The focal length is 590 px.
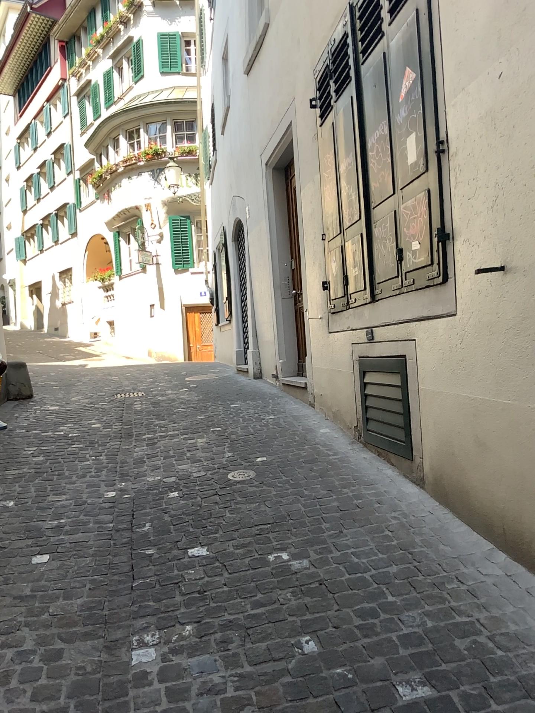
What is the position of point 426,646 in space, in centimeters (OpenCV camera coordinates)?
(54, 100, 205)

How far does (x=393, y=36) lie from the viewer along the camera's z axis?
3412 mm

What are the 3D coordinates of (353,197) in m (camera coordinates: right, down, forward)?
(0.60, -1.10, 4.17)

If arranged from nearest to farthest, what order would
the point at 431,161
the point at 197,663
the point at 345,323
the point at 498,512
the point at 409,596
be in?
1. the point at 197,663
2. the point at 409,596
3. the point at 498,512
4. the point at 431,161
5. the point at 345,323

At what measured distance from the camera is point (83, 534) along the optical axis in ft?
10.3

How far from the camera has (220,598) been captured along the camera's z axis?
2451 millimetres

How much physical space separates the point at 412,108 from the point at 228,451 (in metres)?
2.66

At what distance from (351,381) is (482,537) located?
198cm

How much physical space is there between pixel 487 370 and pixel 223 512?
164cm

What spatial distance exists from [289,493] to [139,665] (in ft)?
5.31

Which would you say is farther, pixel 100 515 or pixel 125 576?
pixel 100 515

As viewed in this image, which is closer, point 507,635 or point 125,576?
point 507,635

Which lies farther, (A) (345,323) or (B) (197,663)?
(A) (345,323)

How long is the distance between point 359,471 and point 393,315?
1.03m

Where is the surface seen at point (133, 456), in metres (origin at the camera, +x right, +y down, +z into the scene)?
(-1.03, 0.78, 4.54)

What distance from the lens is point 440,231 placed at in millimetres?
2973

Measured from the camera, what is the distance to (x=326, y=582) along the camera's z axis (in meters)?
2.52

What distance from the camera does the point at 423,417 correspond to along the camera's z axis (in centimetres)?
336

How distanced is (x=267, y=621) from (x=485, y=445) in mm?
1246

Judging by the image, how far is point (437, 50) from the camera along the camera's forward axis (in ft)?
9.38

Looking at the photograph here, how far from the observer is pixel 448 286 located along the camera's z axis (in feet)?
9.69

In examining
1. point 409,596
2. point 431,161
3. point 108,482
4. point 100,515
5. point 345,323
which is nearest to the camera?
point 409,596

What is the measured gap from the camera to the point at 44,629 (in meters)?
2.30
